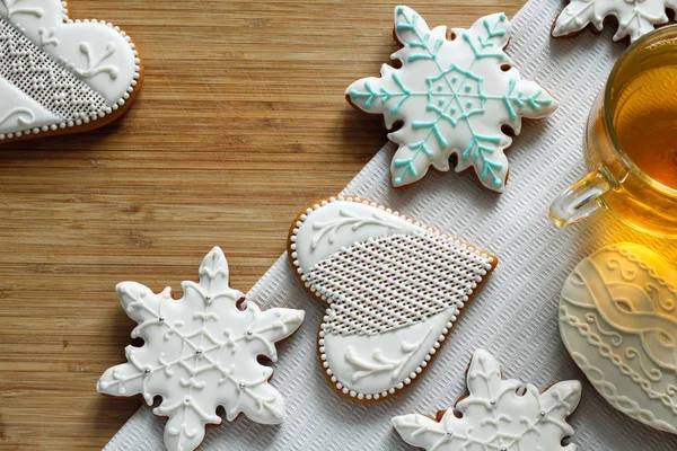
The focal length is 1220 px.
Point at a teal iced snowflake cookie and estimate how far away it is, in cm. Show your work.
Location: (451, 99)
Endpoints: (361, 79), (546, 115)
Size in pixels = √((546 − 361)² + (115 − 79)²) = 188 px
Actual size ≈ 7.3 cm
Depth = focal length × actual size / size in pixels = 1220 × 7.3 / 188 = 47.4 cm
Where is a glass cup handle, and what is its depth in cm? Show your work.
Location: (579, 200)
Endpoints: (553, 221), (606, 176)
Size in pixels = √((606 − 553)² + (221 − 176)²) = 70 px
Actual size ≈ 2.4 cm
Depth = focal length × actual size / size in pixels = 1220 × 2.4 / 70 = 41.8 cm
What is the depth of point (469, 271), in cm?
46.3
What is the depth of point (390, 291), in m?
0.465
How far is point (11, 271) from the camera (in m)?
0.476
